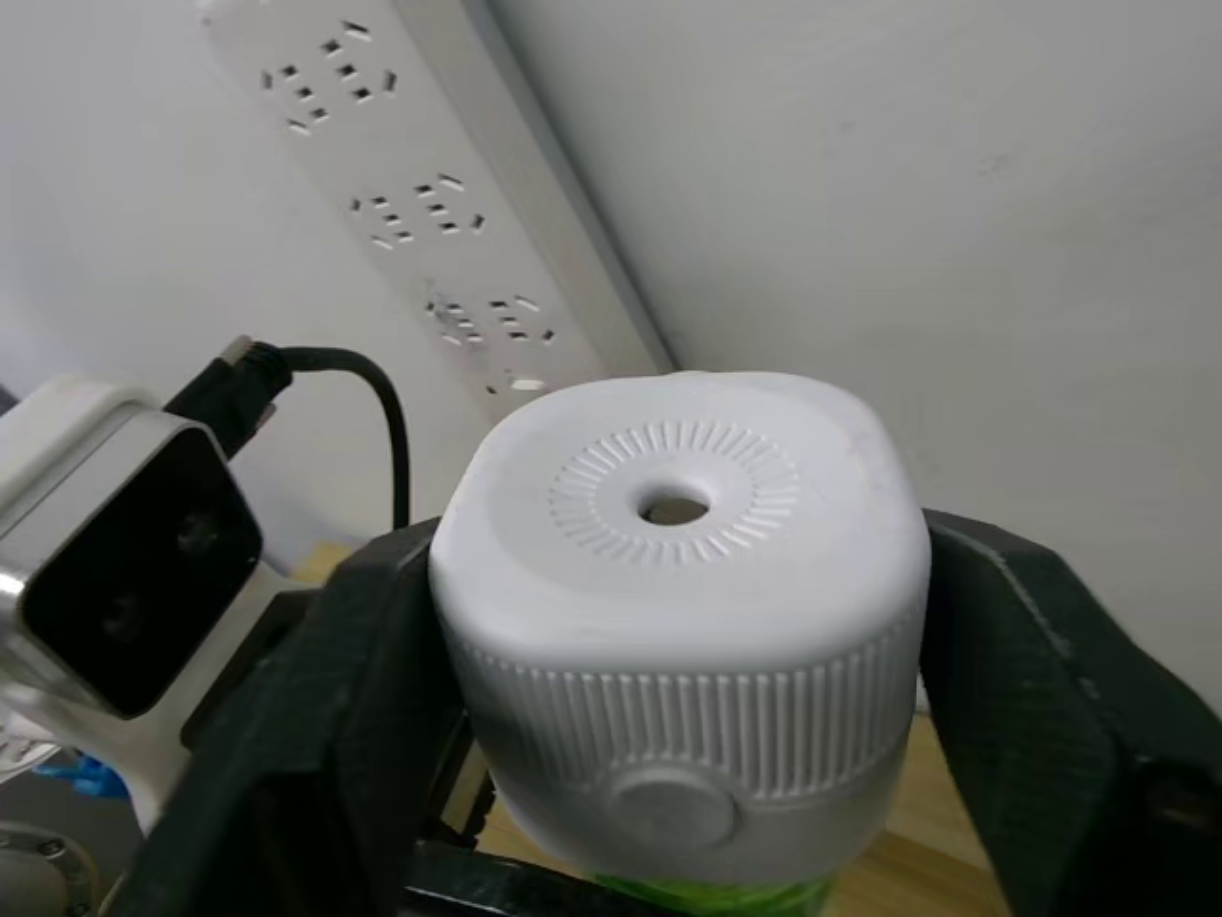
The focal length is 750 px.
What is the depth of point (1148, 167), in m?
0.154
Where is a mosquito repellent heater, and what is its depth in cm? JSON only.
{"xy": [680, 562], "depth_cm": 7.8}
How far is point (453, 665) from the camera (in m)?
0.085
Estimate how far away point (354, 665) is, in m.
0.066
